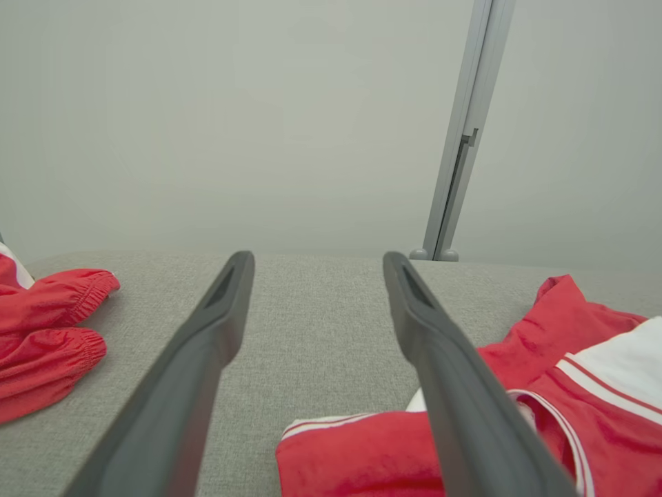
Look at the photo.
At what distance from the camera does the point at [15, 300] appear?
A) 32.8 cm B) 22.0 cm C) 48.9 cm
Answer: B
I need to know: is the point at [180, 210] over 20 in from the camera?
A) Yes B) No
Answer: A
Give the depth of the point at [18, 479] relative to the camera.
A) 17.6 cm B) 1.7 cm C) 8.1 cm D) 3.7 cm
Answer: A
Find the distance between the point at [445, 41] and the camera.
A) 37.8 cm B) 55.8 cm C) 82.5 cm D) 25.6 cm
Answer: B
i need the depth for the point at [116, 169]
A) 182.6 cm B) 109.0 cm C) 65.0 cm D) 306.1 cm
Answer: C
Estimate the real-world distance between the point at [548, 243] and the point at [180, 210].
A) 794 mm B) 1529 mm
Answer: A
